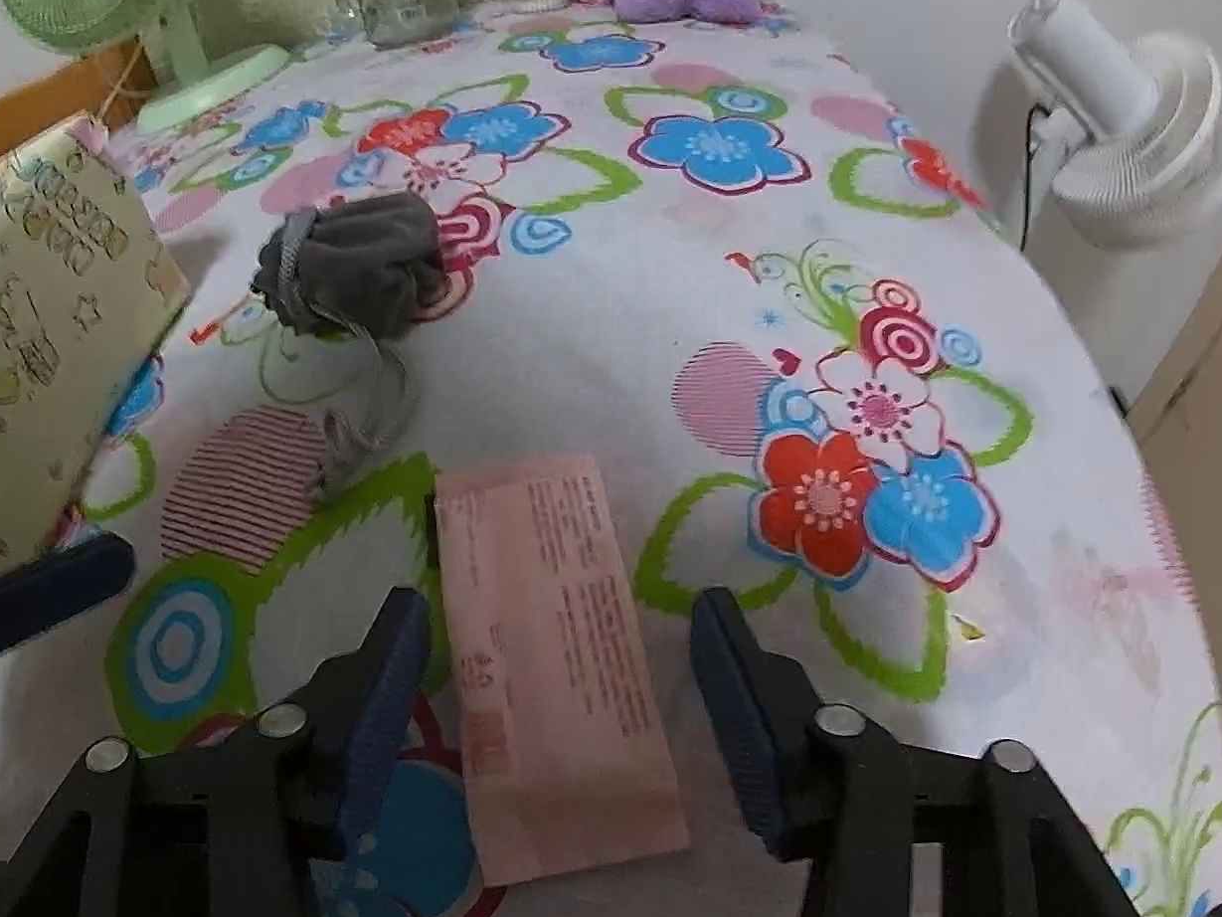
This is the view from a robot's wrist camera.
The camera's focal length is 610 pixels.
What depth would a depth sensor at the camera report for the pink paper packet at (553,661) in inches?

about 4.7 inches

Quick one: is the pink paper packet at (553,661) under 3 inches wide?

yes

